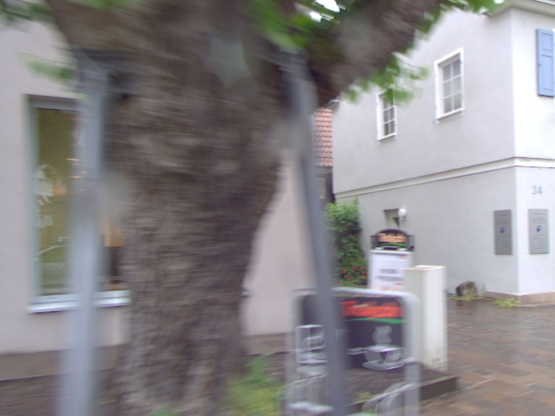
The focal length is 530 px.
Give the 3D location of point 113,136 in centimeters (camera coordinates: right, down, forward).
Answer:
(-80, -34, 281)

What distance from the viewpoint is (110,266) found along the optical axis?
257 centimetres

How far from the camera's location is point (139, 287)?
3489mm

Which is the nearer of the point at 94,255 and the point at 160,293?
the point at 94,255

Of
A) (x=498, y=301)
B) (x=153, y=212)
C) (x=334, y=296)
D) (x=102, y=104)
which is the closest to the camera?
(x=102, y=104)

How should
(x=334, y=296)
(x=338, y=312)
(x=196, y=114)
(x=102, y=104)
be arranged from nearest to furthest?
(x=196, y=114)
(x=102, y=104)
(x=338, y=312)
(x=334, y=296)

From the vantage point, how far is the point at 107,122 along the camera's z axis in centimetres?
277

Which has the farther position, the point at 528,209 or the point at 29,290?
the point at 528,209

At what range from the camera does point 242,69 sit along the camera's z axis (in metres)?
2.53

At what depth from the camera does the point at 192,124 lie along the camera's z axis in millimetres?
2530

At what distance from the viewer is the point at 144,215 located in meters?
3.29

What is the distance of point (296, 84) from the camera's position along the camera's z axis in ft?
9.54

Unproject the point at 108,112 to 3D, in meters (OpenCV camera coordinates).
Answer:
(-0.83, -0.45, 2.83)

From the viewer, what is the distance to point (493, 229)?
1091 centimetres

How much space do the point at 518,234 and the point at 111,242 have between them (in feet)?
31.1

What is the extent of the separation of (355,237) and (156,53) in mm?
15108

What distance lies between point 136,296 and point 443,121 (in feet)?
35.0

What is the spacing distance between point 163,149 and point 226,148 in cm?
29

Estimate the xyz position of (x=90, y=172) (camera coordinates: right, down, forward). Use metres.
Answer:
(-0.87, -0.16, 2.68)

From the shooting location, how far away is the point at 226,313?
7.08 metres

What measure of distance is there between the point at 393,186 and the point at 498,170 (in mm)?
4509

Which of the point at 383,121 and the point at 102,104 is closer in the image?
the point at 102,104

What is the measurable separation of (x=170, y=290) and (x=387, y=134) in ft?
42.1
